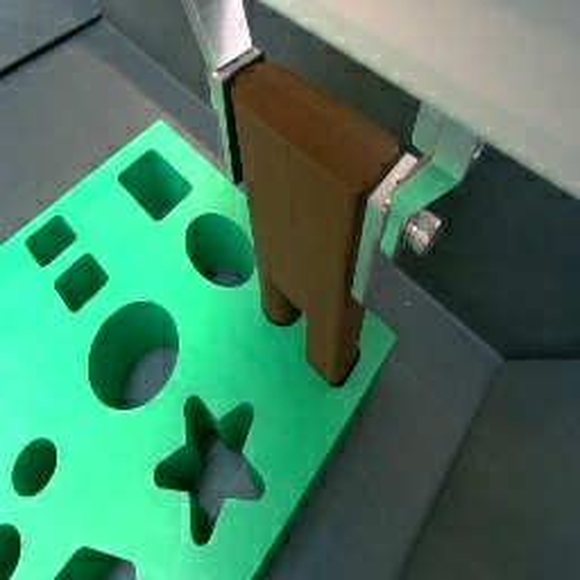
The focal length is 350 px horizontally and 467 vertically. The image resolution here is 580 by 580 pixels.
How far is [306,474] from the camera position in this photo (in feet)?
0.589

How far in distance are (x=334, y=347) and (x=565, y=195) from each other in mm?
144

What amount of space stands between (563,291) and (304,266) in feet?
0.581

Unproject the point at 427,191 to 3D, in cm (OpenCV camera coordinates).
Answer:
(3.9, -2.0, 9.6)

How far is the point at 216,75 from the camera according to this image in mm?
129

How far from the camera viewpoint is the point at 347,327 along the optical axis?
0.525 feet

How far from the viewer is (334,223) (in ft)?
0.382

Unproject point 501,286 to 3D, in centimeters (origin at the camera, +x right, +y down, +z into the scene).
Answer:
(15.0, -0.2, 24.0)

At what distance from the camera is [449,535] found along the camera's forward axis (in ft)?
0.638

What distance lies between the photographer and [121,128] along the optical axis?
36.6 cm

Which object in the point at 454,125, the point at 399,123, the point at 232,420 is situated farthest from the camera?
the point at 399,123

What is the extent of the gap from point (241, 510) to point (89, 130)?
13.19 inches

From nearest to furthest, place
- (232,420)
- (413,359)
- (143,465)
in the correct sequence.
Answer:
1. (143,465)
2. (232,420)
3. (413,359)

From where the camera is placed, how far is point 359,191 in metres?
0.103

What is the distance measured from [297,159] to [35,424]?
7.10 inches

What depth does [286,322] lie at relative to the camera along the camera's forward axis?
21.2cm

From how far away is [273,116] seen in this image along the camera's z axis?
0.389 feet

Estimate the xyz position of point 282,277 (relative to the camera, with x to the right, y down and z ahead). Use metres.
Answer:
(-0.001, -0.004, 0.166)

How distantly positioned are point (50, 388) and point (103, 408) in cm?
3.3

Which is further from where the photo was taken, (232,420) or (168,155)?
(168,155)

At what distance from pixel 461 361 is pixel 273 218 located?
0.188 metres

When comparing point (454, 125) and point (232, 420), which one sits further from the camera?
point (232, 420)
